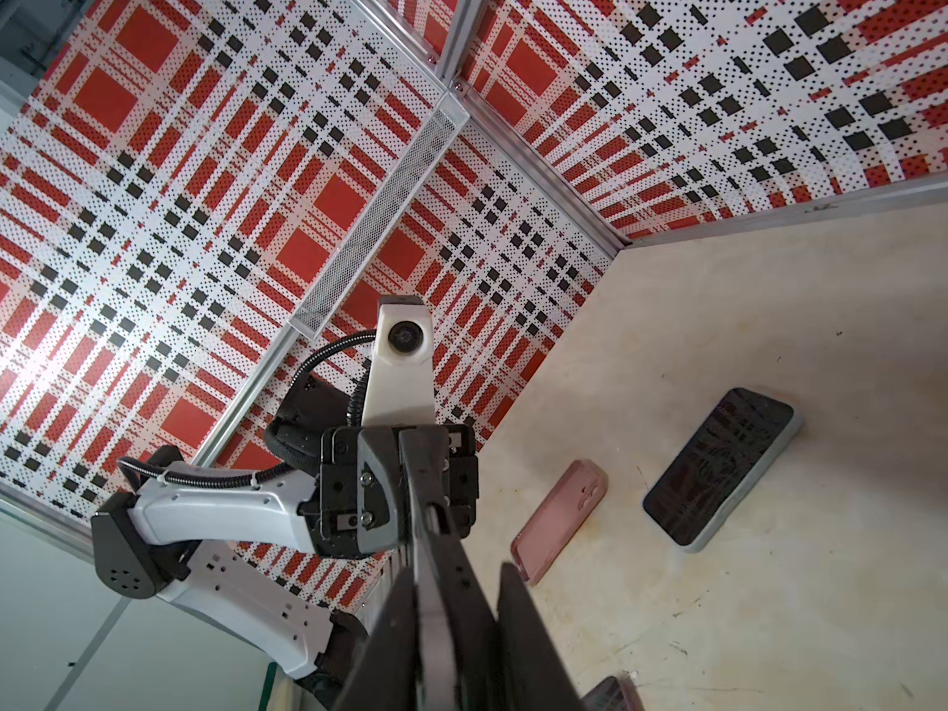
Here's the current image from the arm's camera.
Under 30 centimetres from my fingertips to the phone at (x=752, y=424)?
No
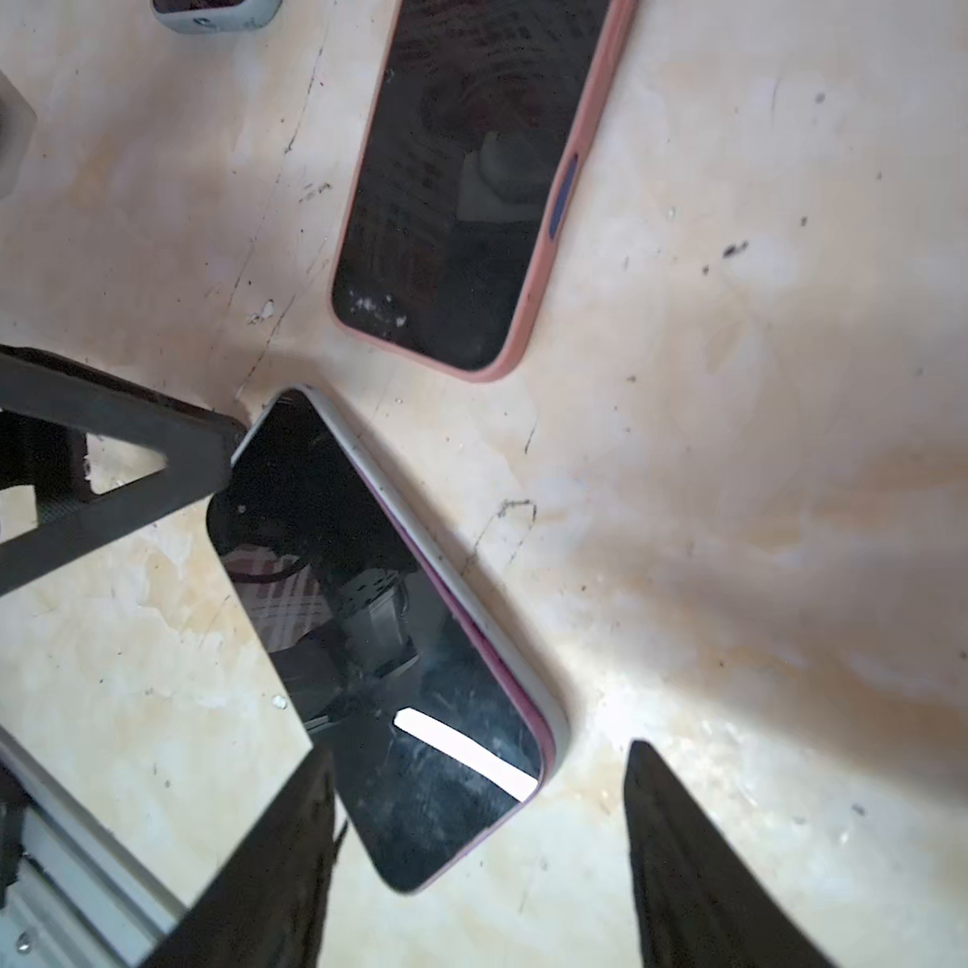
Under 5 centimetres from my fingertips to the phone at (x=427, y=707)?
No
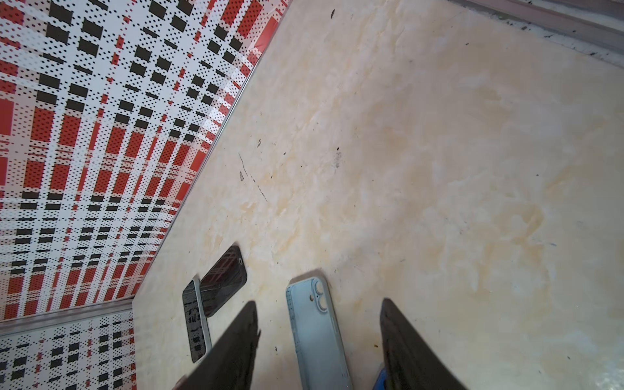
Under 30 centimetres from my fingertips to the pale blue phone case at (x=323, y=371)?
Yes
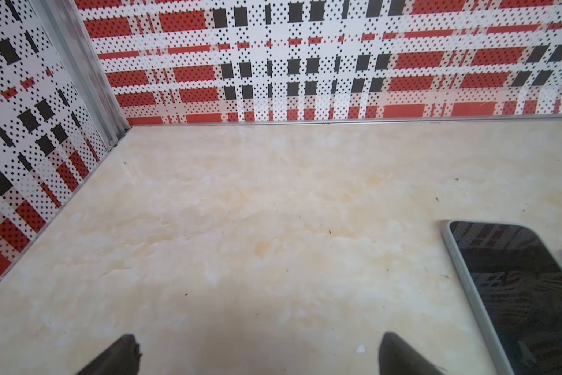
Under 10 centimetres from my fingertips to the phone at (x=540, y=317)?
No
